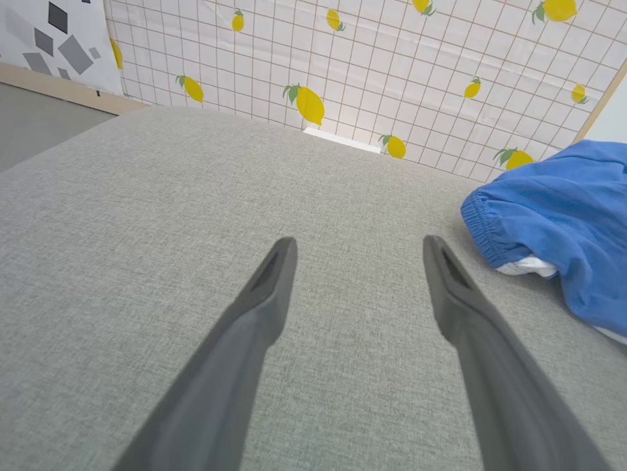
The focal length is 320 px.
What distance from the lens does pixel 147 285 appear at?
0.195 m

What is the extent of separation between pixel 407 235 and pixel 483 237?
0.057 metres

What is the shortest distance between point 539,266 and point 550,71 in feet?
2.272

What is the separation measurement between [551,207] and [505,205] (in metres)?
0.040

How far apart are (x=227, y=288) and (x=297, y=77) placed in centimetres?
75.7

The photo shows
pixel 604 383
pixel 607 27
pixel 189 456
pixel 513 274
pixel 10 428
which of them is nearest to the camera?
pixel 189 456

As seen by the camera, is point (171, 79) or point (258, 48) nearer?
point (258, 48)

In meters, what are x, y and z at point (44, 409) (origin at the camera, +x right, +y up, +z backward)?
(-0.115, -0.075, -0.145)

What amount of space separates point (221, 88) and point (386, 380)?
92.2cm

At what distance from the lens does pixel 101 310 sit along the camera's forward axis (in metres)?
0.181

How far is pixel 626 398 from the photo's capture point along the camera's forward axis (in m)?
0.168

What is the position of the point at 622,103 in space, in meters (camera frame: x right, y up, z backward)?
(0.847, 0.363, -0.758)

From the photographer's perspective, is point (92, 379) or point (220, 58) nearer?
point (92, 379)

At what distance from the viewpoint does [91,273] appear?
0.651 ft

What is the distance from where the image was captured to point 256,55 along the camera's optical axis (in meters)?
0.807

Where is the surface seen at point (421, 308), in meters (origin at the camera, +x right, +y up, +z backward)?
(0.069, -0.046, -0.200)

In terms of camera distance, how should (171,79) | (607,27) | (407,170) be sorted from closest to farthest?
(407,170) < (607,27) < (171,79)

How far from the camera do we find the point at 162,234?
0.742 ft

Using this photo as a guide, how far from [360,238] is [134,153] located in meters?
0.221

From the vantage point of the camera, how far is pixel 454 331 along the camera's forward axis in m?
0.078

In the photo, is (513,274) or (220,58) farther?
(220,58)

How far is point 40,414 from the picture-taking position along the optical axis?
0.143 meters

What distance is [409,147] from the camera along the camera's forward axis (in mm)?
846
